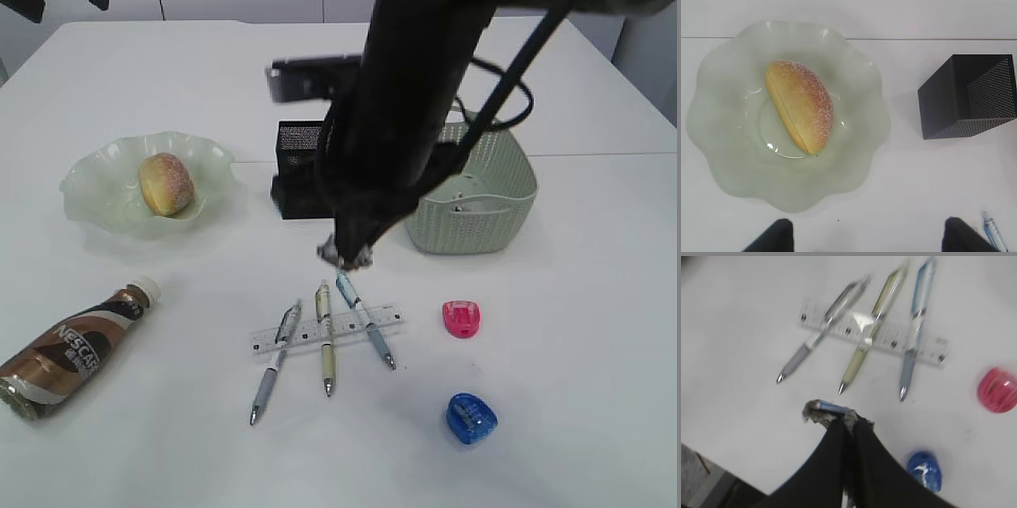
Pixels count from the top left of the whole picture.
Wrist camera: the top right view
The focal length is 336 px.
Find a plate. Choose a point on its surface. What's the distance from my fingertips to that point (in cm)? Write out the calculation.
Where the fingertips would meet: at (868, 242), depth ≈ 12.0 cm
Plate: at (732, 172), depth ≈ 36.8 cm
Forward = object depth − fingertip depth = 36.8 − 12.0 = 24.8 cm
Right of the fingertips ≈ -14.3 cm
Down from the fingertips ≈ -1.2 cm
Straight-line distance = √(forward² + right² + down²) = √(24.8² + (-14.3)² + (-1.2)²) = 28.7 cm
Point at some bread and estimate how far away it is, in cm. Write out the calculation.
Position in the image: (801, 103)
Opposite edges: (781, 60), (825, 146)
Span in pixels = √((825 − 781)² + (146 − 60)²) = 97 px
Physical span ≈ 11.1 cm
Distance from the camera = focal length × physical span ÷ span in pixels = 336 × 11.1 ÷ 97 = 38.4 cm
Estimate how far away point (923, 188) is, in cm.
44.7
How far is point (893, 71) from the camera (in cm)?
46.7
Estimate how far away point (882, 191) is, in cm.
43.6
